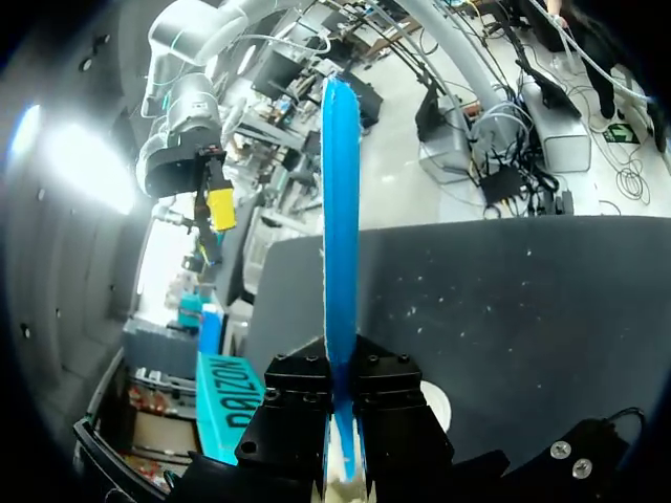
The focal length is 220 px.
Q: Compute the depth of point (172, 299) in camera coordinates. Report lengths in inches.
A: Depth: 187.9 inches.
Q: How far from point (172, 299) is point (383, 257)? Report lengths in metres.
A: Approximately 6.749 metres.
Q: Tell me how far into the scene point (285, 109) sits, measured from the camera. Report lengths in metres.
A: Roughly 1.917 metres from the viewpoint.
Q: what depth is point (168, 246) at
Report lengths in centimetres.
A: 453.4 centimetres.
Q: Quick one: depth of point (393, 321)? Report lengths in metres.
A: 0.251 metres from the camera.
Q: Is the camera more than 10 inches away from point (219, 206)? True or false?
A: false
